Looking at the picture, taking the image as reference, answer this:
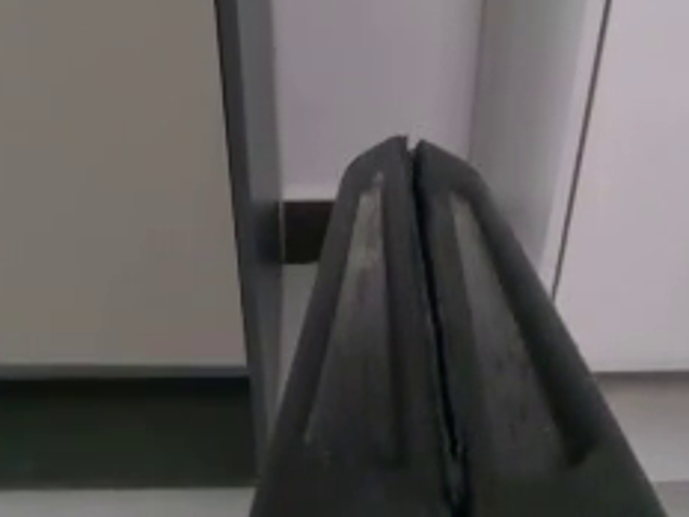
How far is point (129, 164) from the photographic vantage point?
0.600m

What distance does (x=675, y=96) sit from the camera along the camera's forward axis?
0.595 metres

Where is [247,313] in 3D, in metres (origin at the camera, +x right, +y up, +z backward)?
(-0.069, -0.038, -0.687)

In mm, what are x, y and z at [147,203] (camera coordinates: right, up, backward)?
(-127, 35, -619)

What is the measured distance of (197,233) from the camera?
0.637 metres

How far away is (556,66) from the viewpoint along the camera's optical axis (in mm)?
604

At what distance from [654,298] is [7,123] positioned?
458mm

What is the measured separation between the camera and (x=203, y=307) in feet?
2.233

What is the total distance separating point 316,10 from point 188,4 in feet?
1.105

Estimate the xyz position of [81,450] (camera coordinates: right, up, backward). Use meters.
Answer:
(-0.221, -0.160, -0.816)

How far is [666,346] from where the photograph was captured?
0.733 m

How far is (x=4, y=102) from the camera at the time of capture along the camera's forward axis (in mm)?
567

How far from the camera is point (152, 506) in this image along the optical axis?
2.628ft

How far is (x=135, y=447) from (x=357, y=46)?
0.403 m

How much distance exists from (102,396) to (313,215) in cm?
28.4

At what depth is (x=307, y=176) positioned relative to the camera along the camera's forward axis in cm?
96.9
